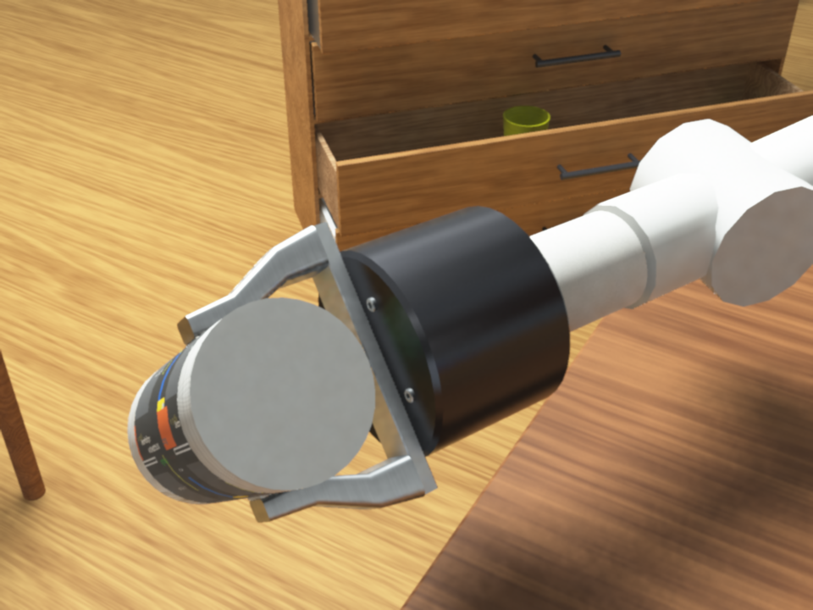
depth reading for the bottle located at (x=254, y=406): 262 millimeters.
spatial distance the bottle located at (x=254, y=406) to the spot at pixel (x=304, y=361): 19 millimeters.
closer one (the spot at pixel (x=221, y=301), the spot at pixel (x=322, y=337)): The spot at pixel (x=322, y=337).
